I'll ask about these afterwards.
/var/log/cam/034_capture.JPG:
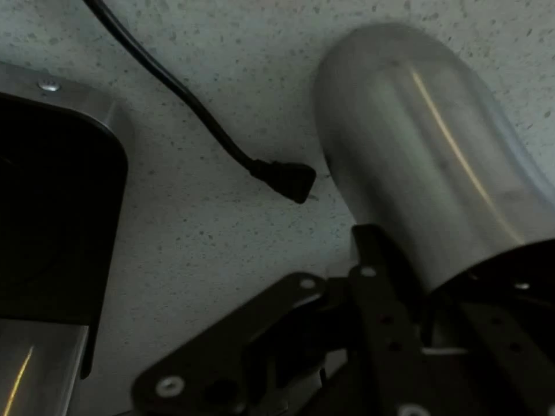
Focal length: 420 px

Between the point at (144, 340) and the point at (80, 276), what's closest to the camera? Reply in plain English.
Should be the point at (80, 276).

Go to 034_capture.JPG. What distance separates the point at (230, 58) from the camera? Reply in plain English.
Depth: 23.2 centimeters.

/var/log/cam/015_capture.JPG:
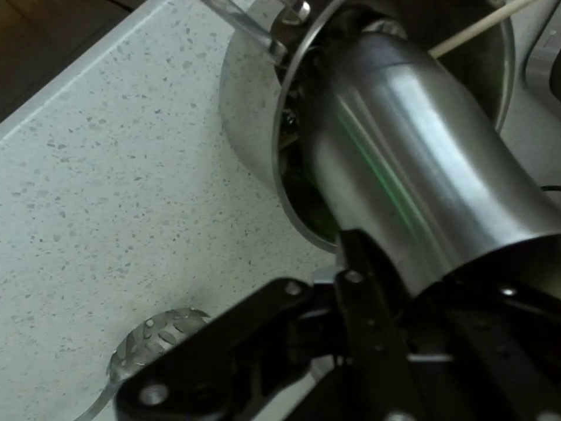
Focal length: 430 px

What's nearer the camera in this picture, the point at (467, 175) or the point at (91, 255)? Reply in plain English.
The point at (467, 175) sits closer.

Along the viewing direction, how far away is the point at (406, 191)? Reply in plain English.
13.5 centimeters, roughly.

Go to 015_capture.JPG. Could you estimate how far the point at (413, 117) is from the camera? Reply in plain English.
Somewhere near 14.3 centimeters.

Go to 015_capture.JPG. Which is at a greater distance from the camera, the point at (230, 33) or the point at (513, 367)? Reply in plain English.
It would be the point at (230, 33).

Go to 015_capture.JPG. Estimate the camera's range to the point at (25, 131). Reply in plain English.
The camera is 25.2 centimeters from the point at (25, 131).

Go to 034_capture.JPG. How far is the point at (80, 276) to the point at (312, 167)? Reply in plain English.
Just about 16.5 centimeters.

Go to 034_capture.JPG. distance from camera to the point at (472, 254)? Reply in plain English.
That's 12.3 centimeters.

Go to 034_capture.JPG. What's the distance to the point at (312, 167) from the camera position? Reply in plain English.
Estimated at 28.6 centimeters.

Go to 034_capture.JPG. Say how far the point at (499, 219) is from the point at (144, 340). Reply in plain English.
Close to 35.4 centimeters.

